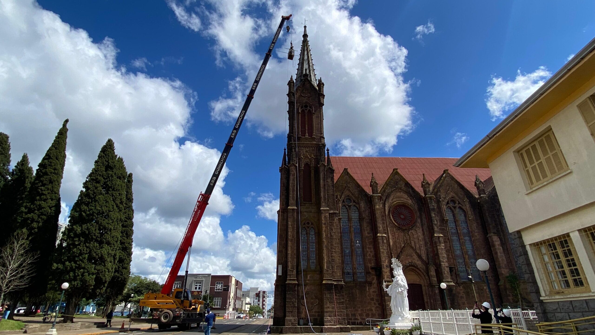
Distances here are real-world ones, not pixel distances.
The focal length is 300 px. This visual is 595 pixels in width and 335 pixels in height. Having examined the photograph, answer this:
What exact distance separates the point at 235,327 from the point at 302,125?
21266mm

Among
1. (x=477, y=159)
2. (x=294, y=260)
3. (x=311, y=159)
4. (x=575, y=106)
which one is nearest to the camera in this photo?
(x=575, y=106)

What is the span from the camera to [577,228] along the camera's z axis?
767cm

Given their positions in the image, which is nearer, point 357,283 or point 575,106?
point 575,106

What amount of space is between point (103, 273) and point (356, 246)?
2095 cm

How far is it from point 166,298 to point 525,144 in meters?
23.0

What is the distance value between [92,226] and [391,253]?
25.0 meters

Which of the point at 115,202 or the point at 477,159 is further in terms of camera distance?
the point at 115,202

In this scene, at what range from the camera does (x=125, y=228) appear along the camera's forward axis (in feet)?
99.7

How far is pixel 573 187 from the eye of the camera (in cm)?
772

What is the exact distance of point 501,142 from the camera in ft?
32.6

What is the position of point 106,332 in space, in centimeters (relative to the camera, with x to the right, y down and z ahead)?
(-1283, 1108, 2019)

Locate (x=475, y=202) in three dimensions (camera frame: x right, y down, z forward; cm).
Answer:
(1791, 349, 3020)

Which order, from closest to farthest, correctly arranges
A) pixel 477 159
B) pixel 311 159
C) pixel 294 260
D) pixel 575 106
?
pixel 575 106 < pixel 477 159 < pixel 294 260 < pixel 311 159

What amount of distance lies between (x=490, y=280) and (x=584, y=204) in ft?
76.5

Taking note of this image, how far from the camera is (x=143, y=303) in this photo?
70.0 ft

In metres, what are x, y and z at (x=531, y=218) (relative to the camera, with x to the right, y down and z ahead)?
(6.93, 1.52, 8.88)

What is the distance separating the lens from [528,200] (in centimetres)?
906

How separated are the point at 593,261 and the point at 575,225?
2.97ft

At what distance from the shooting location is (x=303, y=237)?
25969 millimetres

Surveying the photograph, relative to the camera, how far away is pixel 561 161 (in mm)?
8195

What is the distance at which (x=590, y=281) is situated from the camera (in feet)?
24.4

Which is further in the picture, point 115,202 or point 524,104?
point 115,202
